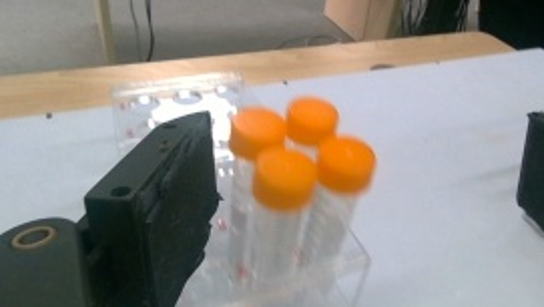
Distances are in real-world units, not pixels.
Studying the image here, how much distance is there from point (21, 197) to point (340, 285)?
0.684ft

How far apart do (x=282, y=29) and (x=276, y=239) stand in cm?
210.0

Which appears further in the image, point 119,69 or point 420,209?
point 119,69

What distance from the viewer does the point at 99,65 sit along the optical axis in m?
1.721

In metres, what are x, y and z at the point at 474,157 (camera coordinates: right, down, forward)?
(0.173, 0.004, 0.354)

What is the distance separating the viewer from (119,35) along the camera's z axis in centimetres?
187.4

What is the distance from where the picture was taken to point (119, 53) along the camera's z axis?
1.766 m

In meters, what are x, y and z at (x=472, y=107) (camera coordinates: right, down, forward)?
(0.203, -0.046, 0.418)

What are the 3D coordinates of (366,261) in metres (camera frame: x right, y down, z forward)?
(0.039, 0.044, 0.178)

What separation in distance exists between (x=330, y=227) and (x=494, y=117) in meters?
0.316

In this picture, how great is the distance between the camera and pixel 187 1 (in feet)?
7.563

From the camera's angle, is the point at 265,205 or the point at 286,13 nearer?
the point at 265,205

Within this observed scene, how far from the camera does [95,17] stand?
2047 mm

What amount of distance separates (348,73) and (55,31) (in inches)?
70.14

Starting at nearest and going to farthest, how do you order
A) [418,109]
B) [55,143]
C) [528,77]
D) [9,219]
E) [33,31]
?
[9,219] → [55,143] → [418,109] → [528,77] → [33,31]

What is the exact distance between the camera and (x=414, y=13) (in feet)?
5.828

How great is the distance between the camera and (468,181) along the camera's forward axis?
0.330 m

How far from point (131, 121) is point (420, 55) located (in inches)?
16.50

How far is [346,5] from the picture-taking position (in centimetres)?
211.1

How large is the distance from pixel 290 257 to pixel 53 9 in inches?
89.41

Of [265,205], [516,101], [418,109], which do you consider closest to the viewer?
[265,205]

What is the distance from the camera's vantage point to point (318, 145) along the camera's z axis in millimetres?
164

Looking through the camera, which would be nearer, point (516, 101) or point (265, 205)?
point (265, 205)
